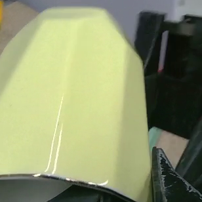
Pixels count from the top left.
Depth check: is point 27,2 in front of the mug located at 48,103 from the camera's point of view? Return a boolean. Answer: False
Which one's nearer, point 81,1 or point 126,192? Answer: point 126,192
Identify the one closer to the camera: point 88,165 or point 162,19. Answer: point 88,165
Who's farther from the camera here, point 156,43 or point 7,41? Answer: point 7,41
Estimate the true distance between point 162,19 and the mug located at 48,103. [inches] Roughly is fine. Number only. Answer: 5
